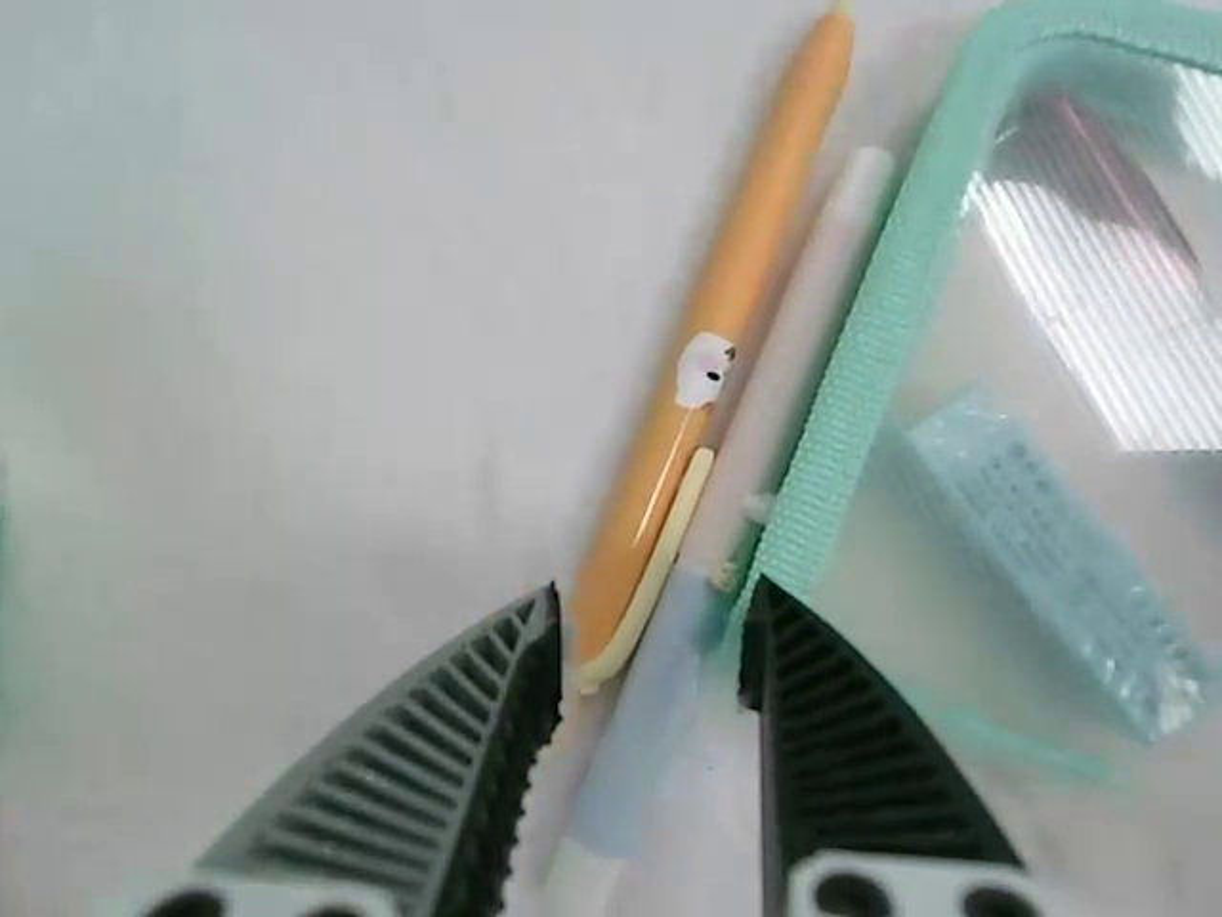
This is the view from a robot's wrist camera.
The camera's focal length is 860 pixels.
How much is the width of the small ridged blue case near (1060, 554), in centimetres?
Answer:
About 1.9 centimetres.
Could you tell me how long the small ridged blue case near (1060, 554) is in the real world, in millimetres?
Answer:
It's 66 millimetres long.
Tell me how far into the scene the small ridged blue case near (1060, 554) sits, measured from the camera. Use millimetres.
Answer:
It's about 152 millimetres away.
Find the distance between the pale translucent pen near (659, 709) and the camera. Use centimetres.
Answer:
15.2 centimetres from the camera.
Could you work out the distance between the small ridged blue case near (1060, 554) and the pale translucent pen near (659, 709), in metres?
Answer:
Just about 0.075 metres.
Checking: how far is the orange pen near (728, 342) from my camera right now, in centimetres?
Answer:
16.0 centimetres.
